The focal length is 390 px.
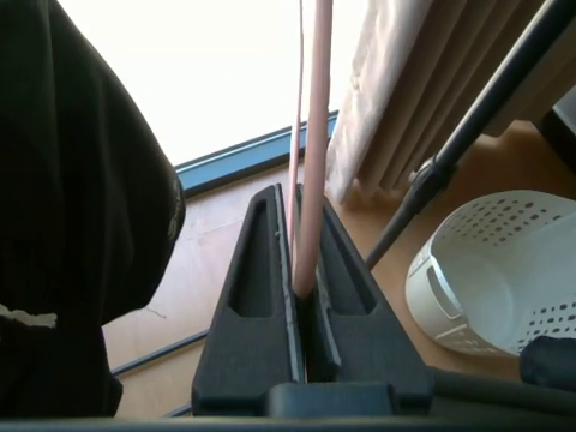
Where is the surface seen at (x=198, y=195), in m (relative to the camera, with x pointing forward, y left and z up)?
(1.299, 0.301, 0.071)

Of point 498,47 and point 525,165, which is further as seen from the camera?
point 525,165

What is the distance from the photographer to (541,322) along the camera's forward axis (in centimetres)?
100.1

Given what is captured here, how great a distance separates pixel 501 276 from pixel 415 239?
0.825 ft

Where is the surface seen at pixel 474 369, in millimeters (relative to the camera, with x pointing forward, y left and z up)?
(1098, -506, -417)

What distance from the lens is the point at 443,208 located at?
1.286 m

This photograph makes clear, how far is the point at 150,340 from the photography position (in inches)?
43.10

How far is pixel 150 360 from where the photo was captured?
3.522 feet

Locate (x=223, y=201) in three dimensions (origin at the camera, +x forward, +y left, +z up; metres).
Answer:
(1.292, 0.215, 0.051)

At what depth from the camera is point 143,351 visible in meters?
1.082

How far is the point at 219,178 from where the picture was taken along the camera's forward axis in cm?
128.7

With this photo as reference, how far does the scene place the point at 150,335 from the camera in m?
1.099

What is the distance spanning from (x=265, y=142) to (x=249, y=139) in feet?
0.195

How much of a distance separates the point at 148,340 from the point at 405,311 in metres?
0.745

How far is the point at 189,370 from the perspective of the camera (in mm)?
1065

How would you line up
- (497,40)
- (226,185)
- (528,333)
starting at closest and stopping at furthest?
(497,40) → (528,333) → (226,185)

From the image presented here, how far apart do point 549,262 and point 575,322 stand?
15.6cm

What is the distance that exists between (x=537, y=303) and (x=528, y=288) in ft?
0.132

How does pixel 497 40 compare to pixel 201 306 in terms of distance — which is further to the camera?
pixel 201 306

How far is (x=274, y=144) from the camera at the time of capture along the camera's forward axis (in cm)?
135.1

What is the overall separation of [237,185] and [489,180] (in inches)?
32.69

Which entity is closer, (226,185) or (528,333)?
(528,333)

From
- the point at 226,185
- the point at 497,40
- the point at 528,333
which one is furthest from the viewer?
the point at 226,185
